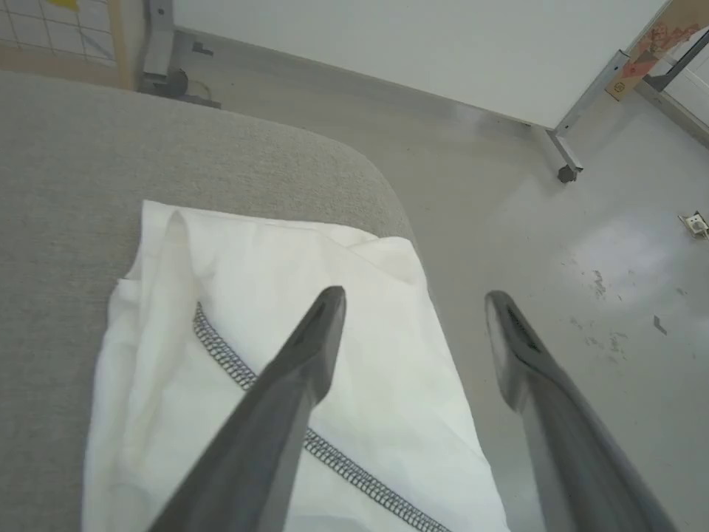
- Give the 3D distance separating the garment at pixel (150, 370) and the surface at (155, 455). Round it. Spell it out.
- four centimetres
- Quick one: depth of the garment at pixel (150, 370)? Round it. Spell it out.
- seventeen centimetres
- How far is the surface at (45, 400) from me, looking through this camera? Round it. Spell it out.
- seventeen centimetres
